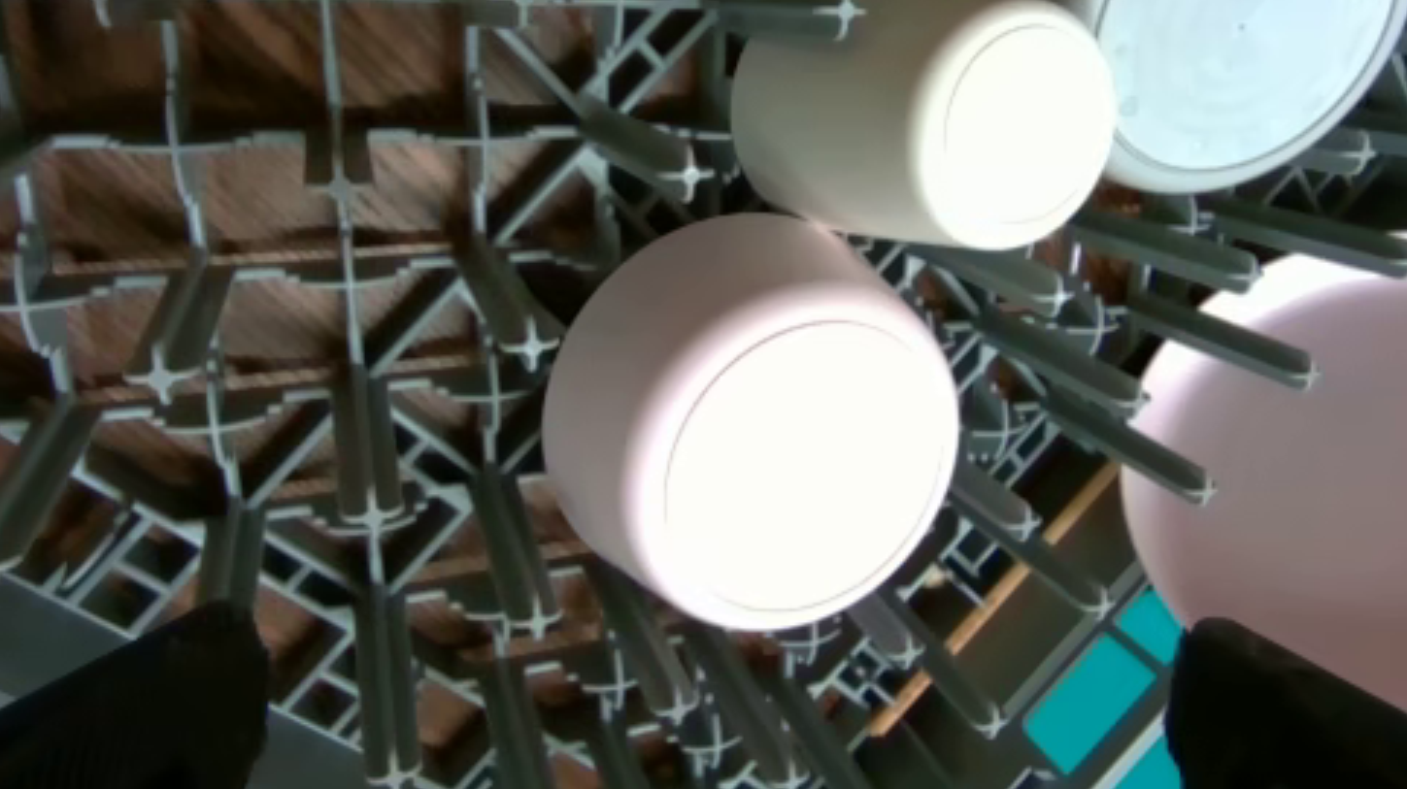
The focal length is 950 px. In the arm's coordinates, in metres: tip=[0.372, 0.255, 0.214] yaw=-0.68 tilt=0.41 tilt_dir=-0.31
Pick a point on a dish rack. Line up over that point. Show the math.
Dish rack: at (825, 729)
Spot straight below the gripper: (451, 224)
Error right in the image ≈ 0.118 m
Error up in the image ≈ -0.193 m
Image right, in the arm's axes = (cos(yaw), sin(yaw)) = (cos(-0.68), sin(-0.68)) = (0.778, -0.629)
Image up, in the arm's axes = (-sin(yaw), cos(yaw)) = (0.629, 0.778)
Move = error right * image right + error up * image up = 0.118 * (0.778, -0.629) + (-0.193) * (0.629, 0.778) = (-0.030, -0.224) m
Target = tip + move = (0.372, 0.255) + (-0.030, -0.224) = (0.342, 0.031) m
Length of the move = sqrt((-0.030)^2 + (-0.224)^2) = 0.226 m
Lined up before moving (within 0.02 m)? 0.226 >= 0.02, so no
